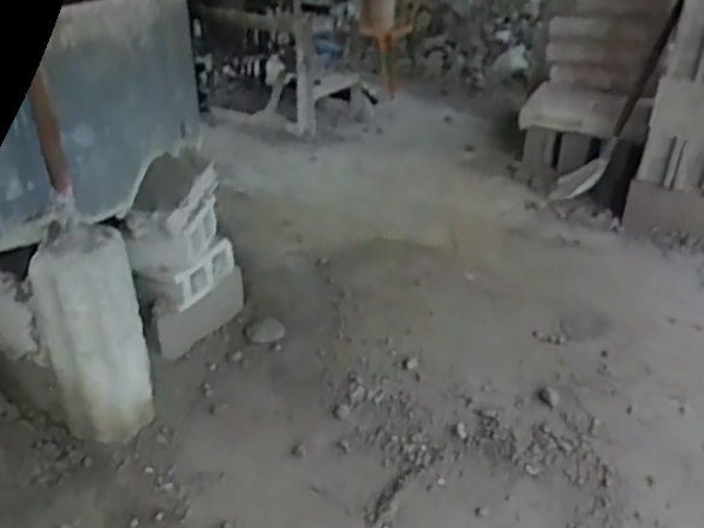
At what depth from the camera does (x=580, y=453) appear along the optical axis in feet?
6.117

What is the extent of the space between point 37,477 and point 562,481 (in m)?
1.294

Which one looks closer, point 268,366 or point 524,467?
point 524,467

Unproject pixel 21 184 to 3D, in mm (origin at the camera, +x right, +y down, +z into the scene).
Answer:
(-763, -184, 1661)

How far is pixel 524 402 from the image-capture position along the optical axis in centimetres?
201.1

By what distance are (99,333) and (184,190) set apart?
0.517 meters

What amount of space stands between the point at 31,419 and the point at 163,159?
2.549 feet

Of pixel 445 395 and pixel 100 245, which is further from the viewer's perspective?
pixel 445 395

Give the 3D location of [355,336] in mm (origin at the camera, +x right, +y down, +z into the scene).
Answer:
(10, 234, 2316)

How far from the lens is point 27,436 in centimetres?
181.0

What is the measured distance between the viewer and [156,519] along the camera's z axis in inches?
66.42

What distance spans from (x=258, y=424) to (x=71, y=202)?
0.764 metres

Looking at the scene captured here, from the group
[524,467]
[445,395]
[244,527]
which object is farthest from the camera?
[445,395]

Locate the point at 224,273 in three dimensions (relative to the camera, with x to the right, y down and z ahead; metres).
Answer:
(-0.402, 0.028, 2.264)

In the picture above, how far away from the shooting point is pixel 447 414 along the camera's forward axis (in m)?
1.981

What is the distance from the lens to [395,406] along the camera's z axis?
2.006 metres

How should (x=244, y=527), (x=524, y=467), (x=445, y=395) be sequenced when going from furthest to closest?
(x=445, y=395) → (x=524, y=467) → (x=244, y=527)

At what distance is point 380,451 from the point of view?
1.836 meters

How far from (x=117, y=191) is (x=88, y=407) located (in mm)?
547

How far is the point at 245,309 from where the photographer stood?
2431 millimetres

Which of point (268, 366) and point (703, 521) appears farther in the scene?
point (268, 366)

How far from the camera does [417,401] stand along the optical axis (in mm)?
2016

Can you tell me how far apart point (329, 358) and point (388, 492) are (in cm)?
57.6
